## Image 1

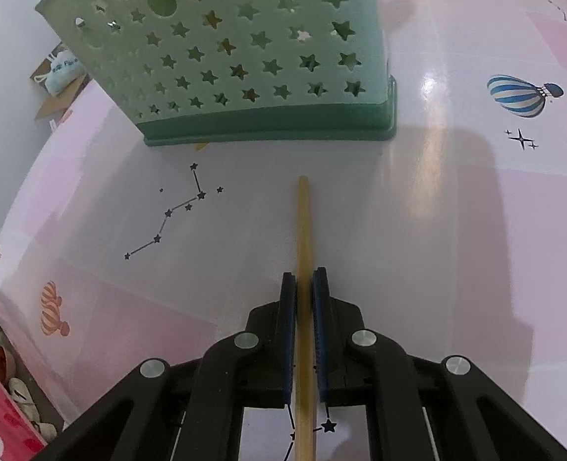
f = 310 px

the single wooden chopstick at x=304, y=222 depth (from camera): 142 millimeters
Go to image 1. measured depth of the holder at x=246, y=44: 114 millimeters
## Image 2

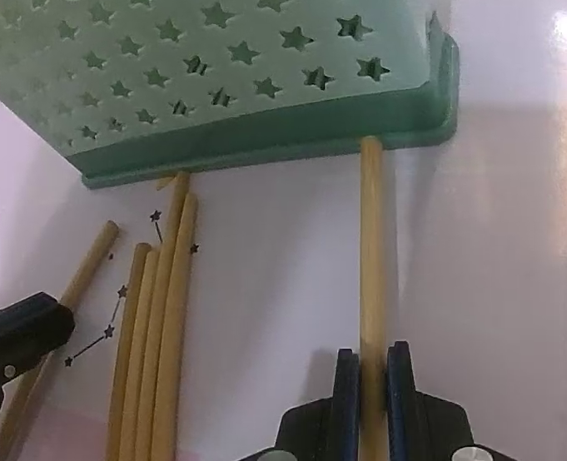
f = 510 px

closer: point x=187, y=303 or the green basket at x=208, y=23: The green basket at x=208, y=23
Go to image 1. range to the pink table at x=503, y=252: 106 millimeters
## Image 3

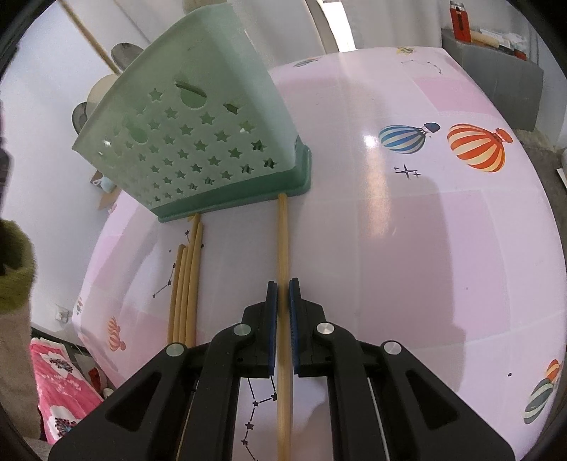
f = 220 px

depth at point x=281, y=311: 119 millimeters
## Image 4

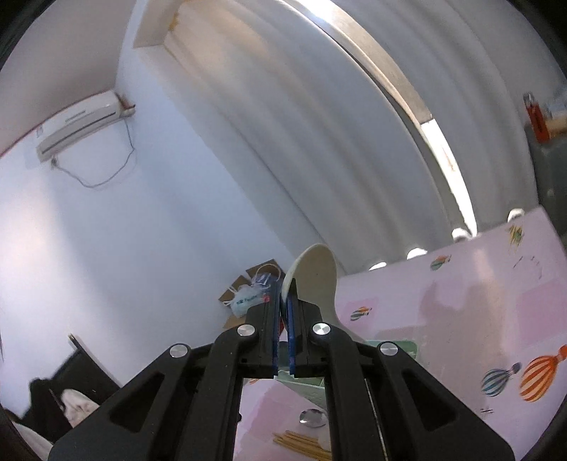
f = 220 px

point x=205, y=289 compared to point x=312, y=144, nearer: Point x=312, y=144
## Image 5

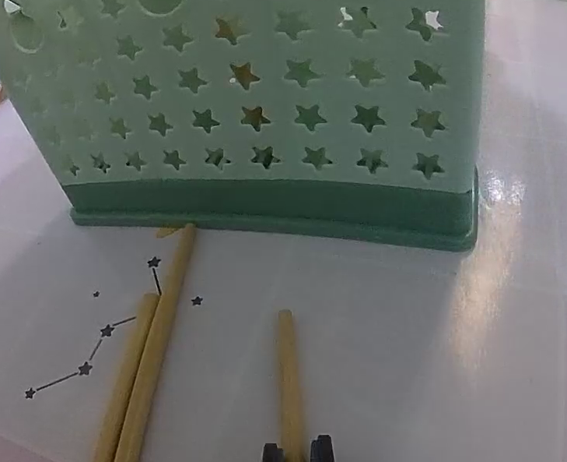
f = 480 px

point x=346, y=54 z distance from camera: 126 millimeters
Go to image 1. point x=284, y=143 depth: 168 millimeters
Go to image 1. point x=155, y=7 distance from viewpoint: 99 millimeters
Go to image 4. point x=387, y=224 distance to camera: 1073 millimeters
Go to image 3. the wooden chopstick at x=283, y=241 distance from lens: 142 millimeters
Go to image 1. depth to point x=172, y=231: 167 millimeters
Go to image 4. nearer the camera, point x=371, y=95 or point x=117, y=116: Point x=371, y=95
